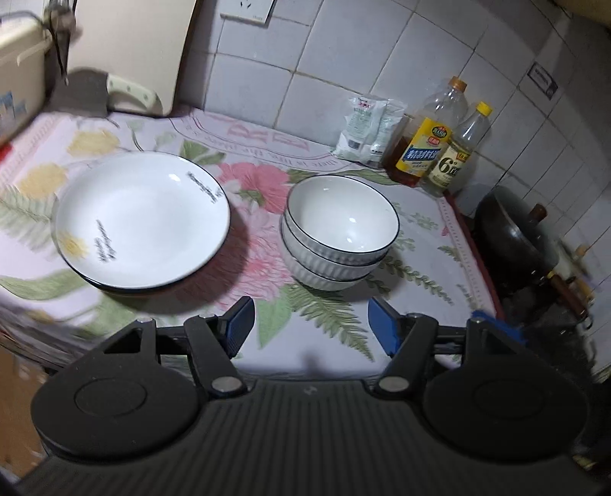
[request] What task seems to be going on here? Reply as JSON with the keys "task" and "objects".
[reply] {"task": "handling or stacking dishes on a kitchen counter", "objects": ["bowls", "plate"]}
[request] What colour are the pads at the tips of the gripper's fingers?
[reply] Blue
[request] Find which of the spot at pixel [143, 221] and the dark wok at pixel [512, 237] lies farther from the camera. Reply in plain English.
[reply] The dark wok is the more distant one.
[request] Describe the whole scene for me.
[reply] A black two-fingered gripper is held open in front of a kitchen counter covered with a floral cloth. A round white dish with a dark rim sits on the left, next to a stack of ribbed bowls. Bottles and packets stand against the tiled wall at the back, and a dark pan is off to the right.
